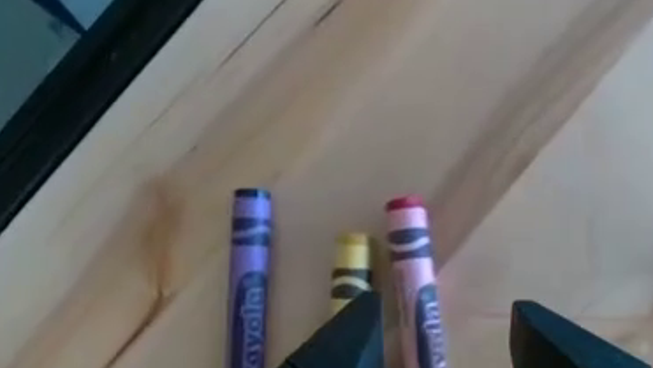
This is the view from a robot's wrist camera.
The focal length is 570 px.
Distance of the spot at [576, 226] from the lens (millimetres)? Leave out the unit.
116
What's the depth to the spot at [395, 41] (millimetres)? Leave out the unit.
140
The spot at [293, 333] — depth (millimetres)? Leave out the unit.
130
